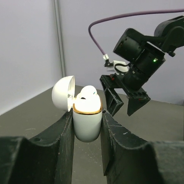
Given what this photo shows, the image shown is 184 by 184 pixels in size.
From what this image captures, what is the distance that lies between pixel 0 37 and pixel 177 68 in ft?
2.615

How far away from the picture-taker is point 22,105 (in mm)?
733

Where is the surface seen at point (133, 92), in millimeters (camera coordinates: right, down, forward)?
(110, 1, 404)

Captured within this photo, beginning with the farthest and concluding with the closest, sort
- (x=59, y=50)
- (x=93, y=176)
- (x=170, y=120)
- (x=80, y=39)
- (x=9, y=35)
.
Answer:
(x=59, y=50), (x=80, y=39), (x=9, y=35), (x=170, y=120), (x=93, y=176)

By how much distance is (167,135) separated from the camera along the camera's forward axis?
0.516m

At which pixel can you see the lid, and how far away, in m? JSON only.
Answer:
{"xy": [62, 93], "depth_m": 0.117}

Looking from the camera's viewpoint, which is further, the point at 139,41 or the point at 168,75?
the point at 168,75

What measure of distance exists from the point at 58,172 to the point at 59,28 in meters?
0.957

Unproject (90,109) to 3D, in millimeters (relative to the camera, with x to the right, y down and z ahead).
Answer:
(-1, 13, 109)

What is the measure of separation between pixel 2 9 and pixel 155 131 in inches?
30.51

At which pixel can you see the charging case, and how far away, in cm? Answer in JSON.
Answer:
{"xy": [86, 124], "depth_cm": 10.8}

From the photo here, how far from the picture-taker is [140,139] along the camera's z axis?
0.077 metres

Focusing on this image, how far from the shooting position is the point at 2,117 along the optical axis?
63.4 centimetres

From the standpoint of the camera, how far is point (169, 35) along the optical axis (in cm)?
31.9

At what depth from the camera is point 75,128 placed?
0.115 metres

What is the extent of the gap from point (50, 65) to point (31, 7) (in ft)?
1.054

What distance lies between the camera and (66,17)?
2.834ft

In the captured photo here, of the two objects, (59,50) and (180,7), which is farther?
(59,50)

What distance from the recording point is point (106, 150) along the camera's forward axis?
8.7cm
